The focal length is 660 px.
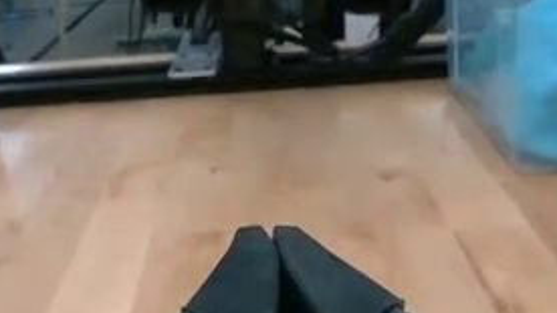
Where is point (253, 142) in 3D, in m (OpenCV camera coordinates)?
(-0.023, -0.012, 0.565)

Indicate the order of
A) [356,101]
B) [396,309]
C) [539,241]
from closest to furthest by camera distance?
[396,309], [539,241], [356,101]

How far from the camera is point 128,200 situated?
0.475 m

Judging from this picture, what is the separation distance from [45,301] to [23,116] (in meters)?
0.353

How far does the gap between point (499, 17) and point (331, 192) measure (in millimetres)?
168

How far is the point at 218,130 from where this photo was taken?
1.950ft

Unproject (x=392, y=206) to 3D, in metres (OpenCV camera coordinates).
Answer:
(0.075, 0.034, 0.452)

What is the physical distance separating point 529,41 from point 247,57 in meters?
0.318

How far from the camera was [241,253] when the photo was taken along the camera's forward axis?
3.74 inches

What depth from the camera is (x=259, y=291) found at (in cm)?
8.1

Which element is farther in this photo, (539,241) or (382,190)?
(382,190)

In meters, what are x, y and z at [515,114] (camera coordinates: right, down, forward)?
(0.163, -0.029, 0.473)

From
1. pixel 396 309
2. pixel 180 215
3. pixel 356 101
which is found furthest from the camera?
pixel 356 101

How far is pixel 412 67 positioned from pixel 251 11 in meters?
0.276

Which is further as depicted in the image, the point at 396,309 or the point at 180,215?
the point at 180,215

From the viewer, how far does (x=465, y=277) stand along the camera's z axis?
0.375 metres

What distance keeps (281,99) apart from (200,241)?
0.892 feet

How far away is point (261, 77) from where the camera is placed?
2.262 ft

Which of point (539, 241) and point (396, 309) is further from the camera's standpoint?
point (539, 241)

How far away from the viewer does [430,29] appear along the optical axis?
0.720 metres

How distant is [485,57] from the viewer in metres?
0.516

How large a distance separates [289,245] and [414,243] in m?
0.322

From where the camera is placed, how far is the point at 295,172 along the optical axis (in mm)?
506
